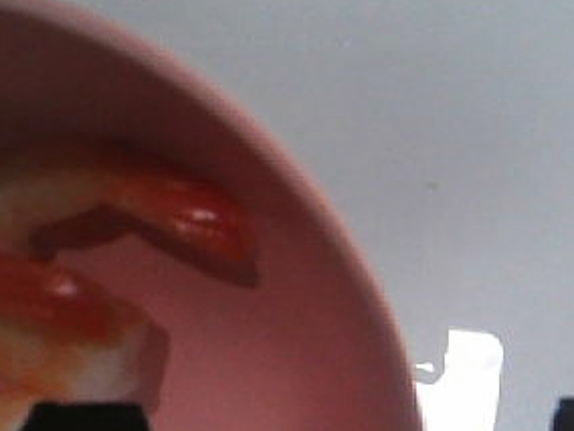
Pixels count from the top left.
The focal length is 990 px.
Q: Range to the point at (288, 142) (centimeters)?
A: Around 18.0 cm
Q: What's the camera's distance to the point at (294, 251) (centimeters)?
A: Around 14.5 cm
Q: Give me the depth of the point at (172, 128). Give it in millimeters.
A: Around 140 mm
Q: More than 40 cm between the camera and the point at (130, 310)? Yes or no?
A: No
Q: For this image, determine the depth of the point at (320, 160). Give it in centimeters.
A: Around 18.0 cm
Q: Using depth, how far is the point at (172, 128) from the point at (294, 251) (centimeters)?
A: Around 2.5 cm
